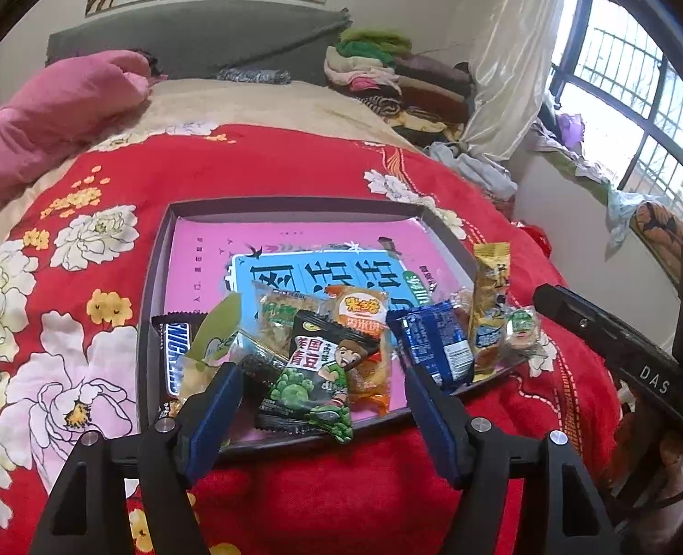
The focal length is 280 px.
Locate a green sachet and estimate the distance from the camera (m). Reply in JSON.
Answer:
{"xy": [217, 327], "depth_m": 0.104}

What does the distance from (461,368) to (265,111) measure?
804 mm

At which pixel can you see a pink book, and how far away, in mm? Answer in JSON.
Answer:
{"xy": [221, 249], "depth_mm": 244}

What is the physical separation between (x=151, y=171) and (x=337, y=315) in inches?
13.22

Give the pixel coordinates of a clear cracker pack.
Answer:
(281,318)

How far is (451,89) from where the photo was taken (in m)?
1.470

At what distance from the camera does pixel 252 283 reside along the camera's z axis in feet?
0.747

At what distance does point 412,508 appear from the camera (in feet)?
0.428

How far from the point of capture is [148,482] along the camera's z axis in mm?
43

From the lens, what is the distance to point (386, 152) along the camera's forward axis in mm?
579

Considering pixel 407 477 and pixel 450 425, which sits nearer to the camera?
pixel 450 425

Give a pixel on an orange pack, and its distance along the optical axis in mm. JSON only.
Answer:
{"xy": [362, 314], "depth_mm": 200}

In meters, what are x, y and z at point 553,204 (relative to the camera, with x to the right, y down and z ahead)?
(1.259, -0.448, 1.303)

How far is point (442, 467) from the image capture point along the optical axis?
66mm

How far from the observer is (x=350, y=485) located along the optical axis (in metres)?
0.137

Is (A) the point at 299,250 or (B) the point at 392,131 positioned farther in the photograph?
(B) the point at 392,131

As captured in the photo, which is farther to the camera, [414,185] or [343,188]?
[414,185]

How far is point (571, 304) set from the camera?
0.127 metres

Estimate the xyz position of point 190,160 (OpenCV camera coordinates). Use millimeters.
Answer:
(-222, -178, 357)

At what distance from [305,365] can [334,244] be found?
17.2cm

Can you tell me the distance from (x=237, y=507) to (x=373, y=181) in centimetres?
44.6

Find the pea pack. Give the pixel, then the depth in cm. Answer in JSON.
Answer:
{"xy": [320, 378], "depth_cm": 13.3}

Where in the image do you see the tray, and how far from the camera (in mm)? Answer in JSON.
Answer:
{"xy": [295, 204], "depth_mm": 292}
